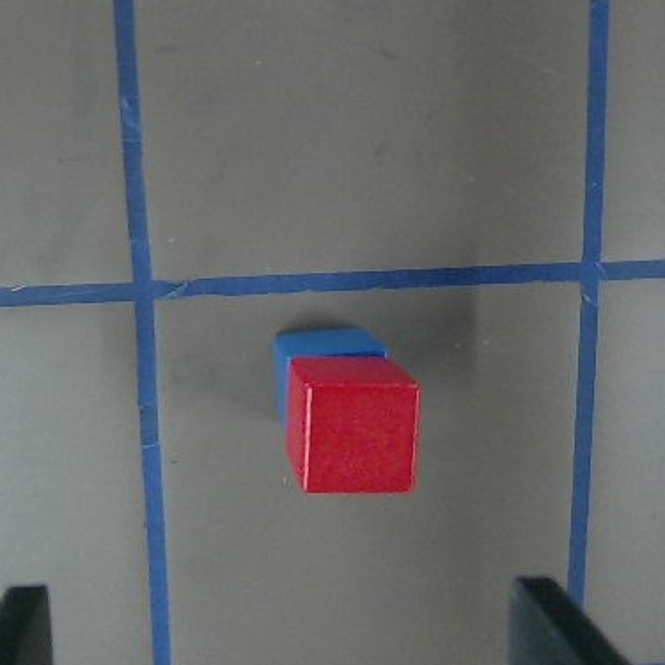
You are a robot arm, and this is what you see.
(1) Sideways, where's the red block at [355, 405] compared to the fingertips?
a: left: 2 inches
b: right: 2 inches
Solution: b
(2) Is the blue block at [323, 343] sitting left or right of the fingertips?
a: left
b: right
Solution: b
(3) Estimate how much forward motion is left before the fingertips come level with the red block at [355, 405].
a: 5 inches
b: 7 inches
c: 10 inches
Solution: b
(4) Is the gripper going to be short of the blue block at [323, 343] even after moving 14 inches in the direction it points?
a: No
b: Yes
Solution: a
